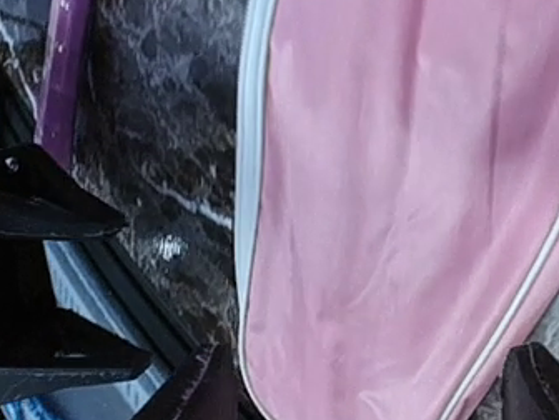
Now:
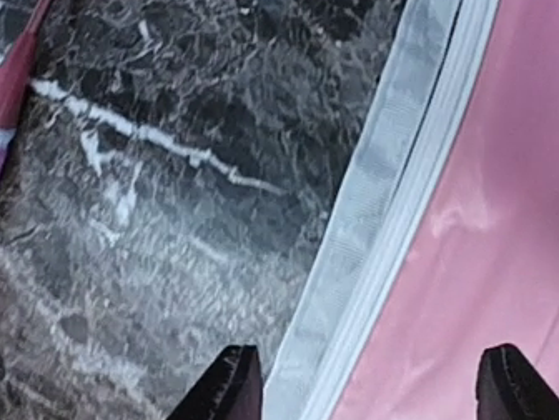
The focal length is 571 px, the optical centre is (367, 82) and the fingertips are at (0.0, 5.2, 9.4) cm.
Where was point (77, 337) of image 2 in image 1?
[151, 54]
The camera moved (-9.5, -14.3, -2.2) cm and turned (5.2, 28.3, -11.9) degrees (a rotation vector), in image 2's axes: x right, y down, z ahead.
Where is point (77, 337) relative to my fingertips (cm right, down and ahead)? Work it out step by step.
Same point in image 1: (151, 54)
Lens distortion: too large to triangulate
Depth by eye ≈ 21.6 cm
Right of the camera ≈ -13.0 cm
Down from the camera ≈ 11.4 cm
From the fingertips = (right, down, depth) - fingertips = (-13.0, 11.4, 21.6) - (0.0, 5.2, 9.4) = (-13.0, 6.2, 12.2) cm
Between the fingers? no
